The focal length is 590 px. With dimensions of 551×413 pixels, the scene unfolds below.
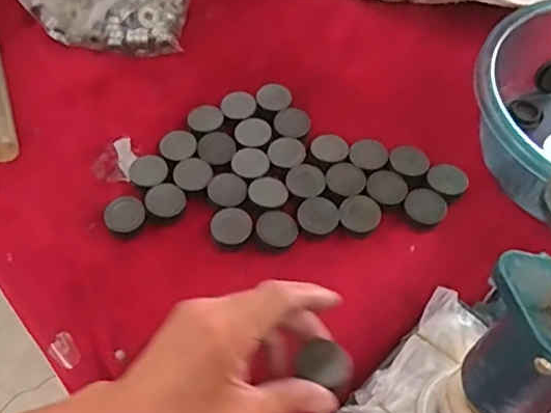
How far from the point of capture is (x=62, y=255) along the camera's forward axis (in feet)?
1.55

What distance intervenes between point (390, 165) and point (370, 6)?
0.23 meters

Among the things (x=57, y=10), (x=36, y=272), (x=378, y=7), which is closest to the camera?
(x=36, y=272)

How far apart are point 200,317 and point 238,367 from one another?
3.5 cm

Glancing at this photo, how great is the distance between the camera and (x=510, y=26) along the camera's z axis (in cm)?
49.3

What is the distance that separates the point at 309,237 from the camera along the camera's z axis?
47.7 centimetres

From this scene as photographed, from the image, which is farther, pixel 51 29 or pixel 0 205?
pixel 51 29

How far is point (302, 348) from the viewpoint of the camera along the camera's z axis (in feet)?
1.26

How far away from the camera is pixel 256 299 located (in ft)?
1.11

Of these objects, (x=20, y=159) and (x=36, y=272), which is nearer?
(x=36, y=272)

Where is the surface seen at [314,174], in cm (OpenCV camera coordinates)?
(3.3, -2.7, 50.2)

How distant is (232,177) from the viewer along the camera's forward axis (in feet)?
1.63

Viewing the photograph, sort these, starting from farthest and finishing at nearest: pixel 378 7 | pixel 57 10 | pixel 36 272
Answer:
pixel 378 7
pixel 57 10
pixel 36 272

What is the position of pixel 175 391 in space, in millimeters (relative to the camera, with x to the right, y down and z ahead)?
(-54, 100, 322)

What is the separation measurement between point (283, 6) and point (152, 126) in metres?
0.20

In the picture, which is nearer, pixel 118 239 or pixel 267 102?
pixel 118 239

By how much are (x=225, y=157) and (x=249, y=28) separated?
180 millimetres

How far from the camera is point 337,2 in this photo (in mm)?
633

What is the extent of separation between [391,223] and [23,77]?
1.256 feet

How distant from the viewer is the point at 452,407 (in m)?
0.34

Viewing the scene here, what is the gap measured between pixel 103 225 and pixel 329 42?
0.30 m

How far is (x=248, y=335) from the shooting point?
12.93 inches

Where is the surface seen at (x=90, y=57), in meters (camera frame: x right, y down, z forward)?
(-0.187, -0.151, 0.580)
